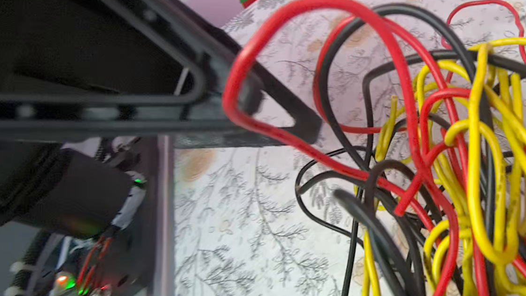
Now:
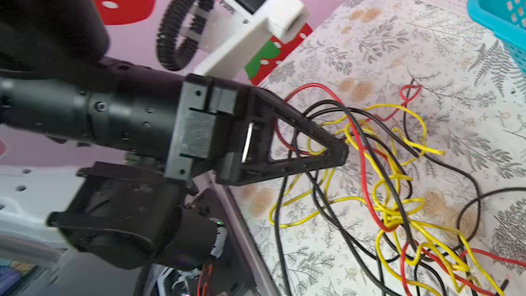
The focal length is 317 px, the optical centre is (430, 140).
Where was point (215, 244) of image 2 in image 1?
[122, 210]
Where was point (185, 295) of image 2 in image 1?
[61, 277]
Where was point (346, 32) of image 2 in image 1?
out of view
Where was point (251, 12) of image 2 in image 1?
out of view
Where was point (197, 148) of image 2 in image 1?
out of view
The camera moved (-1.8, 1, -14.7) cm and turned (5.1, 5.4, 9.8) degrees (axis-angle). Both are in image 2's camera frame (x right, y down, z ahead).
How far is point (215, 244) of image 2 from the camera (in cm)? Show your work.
Same point in image 1: (122, 210)
Lens distortion: small, but non-square pixels can throw off triangulation
Depth by eye ≈ 39.8 cm
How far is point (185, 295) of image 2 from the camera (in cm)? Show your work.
Same point in image 1: (61, 277)
Lens distortion: small, but non-square pixels can throw off triangulation
Depth by eye ≈ 36.7 cm
